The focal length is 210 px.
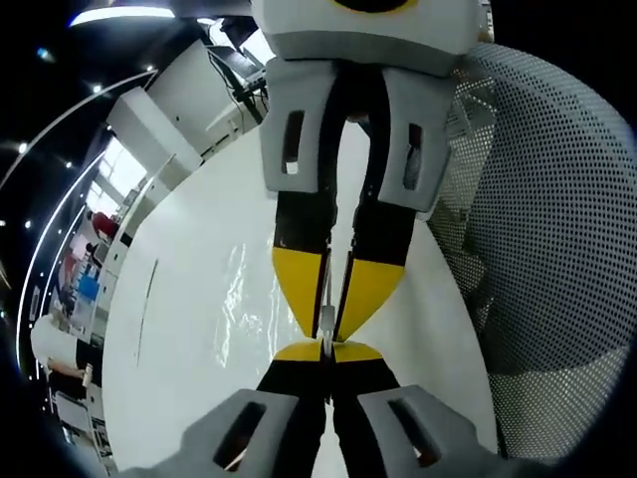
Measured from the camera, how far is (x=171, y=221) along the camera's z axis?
55.1 cm

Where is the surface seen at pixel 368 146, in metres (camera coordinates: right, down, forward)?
(0.068, -0.144, 0.297)

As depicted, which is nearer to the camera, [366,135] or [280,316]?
[280,316]

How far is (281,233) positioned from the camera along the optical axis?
0.302ft

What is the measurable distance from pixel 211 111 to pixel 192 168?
1273 mm

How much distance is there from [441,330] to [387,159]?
5.32 inches

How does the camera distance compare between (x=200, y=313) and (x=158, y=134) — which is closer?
(x=200, y=313)

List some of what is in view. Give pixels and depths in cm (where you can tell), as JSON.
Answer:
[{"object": "round white tabletop", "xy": [189, 329], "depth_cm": 25.5}, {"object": "clear plastic zip bag", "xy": [234, 299]}, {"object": "grey mesh chair", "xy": [557, 229]}]

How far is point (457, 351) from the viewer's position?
0.396ft

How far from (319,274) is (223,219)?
0.337 m

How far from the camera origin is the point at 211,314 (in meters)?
0.250

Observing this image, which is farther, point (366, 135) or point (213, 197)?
point (213, 197)

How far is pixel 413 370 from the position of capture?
0.421 feet

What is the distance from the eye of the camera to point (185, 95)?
2.803 m

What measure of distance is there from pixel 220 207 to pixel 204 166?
44.0cm

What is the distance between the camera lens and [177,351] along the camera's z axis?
0.794ft

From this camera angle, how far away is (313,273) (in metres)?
0.095

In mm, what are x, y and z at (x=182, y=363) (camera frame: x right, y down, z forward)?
(-214, 186, 224)
